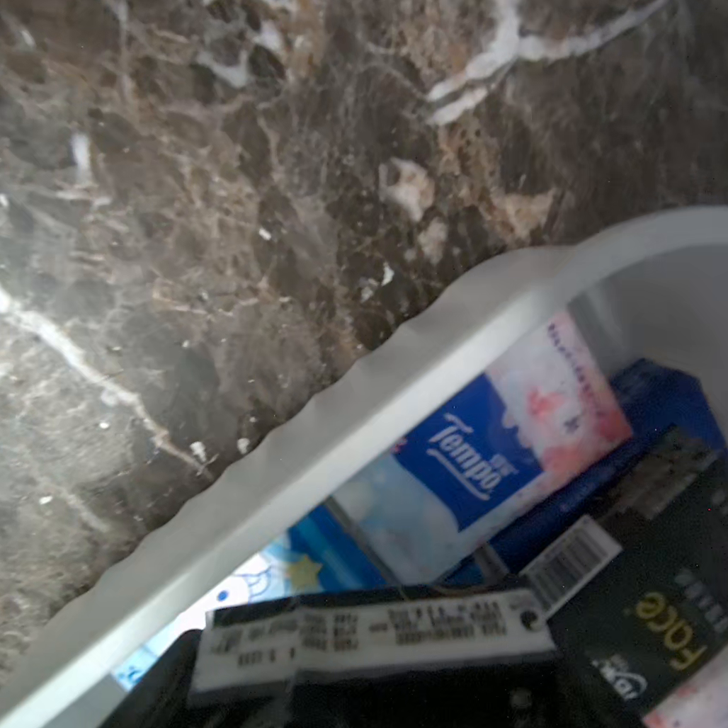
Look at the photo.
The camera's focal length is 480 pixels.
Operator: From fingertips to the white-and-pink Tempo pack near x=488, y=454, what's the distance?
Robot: 2.0 in.
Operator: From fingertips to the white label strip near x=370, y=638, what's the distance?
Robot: 0.6 in.
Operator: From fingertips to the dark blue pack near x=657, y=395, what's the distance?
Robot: 4.0 in.
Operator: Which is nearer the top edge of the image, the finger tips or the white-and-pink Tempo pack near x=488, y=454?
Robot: The white-and-pink Tempo pack near x=488, y=454.
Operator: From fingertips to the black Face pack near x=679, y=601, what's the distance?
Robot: 3.0 in.
